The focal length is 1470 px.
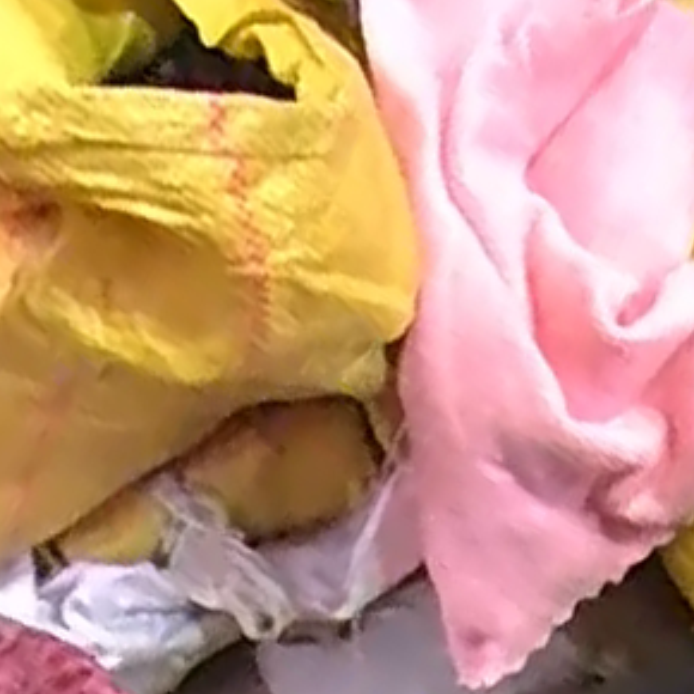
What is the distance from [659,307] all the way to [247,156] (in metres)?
0.200

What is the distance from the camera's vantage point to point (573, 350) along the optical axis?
18.71 inches

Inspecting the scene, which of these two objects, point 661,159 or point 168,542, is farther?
point 168,542

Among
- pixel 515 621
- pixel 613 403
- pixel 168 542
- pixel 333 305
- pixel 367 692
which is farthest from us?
pixel 367 692

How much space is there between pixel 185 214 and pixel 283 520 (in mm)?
284

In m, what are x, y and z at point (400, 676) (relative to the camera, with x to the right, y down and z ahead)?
(0.030, 0.187, 0.826)

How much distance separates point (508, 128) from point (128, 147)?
0.634ft

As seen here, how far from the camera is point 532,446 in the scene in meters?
0.476

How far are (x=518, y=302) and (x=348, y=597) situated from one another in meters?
0.172

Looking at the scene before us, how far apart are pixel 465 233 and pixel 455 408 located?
5.8 centimetres

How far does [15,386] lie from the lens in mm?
532

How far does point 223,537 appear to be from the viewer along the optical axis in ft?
1.930

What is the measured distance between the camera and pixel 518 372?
0.476 metres

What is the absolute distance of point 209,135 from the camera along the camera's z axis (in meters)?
0.344

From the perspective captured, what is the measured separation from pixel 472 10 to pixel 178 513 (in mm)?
225

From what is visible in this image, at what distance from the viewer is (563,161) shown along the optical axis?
524 mm

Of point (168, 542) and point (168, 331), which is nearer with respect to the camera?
point (168, 331)

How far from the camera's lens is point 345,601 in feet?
1.947

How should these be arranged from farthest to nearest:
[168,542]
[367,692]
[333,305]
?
[367,692] → [168,542] → [333,305]

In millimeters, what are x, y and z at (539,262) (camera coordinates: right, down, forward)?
(64, -28, 487)

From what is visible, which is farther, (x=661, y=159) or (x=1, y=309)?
(x=661, y=159)

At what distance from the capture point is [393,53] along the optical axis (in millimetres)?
523

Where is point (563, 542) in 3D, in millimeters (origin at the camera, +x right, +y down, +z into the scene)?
(77, 69, 514)
